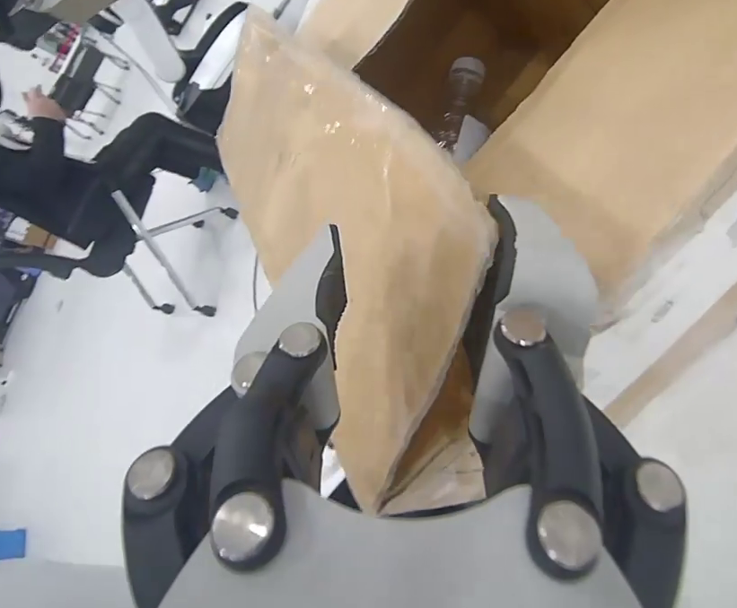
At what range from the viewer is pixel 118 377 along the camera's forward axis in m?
2.455

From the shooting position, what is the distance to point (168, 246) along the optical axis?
7.939 feet

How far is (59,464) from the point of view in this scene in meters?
2.674

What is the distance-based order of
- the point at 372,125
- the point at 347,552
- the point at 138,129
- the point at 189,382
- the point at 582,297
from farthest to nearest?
1. the point at 189,382
2. the point at 138,129
3. the point at 372,125
4. the point at 582,297
5. the point at 347,552

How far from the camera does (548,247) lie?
97mm

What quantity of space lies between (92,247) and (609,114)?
1902mm

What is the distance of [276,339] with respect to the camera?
95 mm

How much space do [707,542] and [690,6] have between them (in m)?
0.241

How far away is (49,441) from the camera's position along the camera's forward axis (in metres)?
2.879

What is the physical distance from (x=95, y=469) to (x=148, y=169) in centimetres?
154.5

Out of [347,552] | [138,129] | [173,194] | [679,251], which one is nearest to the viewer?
[347,552]

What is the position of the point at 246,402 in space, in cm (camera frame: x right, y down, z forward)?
(-2.1, 1.7, 8.0)

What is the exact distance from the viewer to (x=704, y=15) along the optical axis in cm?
10.8

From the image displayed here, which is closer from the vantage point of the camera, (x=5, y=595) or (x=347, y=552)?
(x=347, y=552)

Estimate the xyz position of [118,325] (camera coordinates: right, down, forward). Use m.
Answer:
(-1.440, 0.115, 2.666)

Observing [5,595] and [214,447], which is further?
[5,595]

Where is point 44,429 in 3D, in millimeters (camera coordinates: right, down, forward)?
(-2056, 788, 3011)

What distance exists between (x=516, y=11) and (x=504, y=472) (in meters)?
0.322

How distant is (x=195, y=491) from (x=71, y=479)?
2995 millimetres

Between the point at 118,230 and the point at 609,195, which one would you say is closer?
the point at 609,195

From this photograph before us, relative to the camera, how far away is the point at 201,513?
7.4cm

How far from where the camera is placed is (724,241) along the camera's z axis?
122mm

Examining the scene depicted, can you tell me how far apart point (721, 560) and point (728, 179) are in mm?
200
